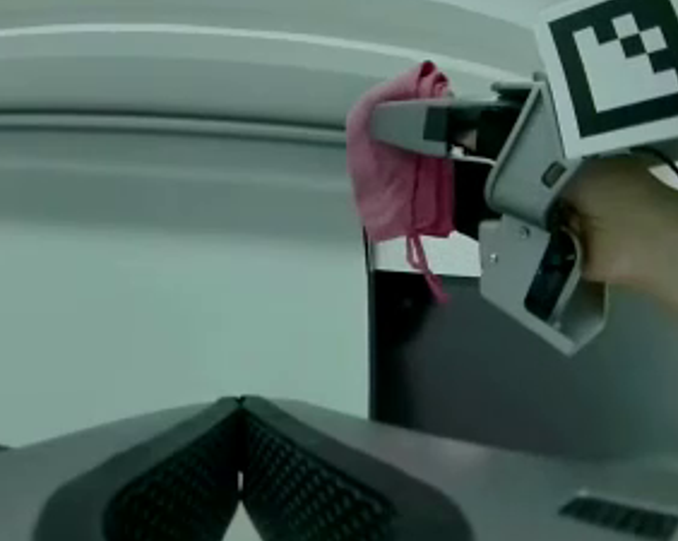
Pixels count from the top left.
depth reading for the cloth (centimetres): 24.6
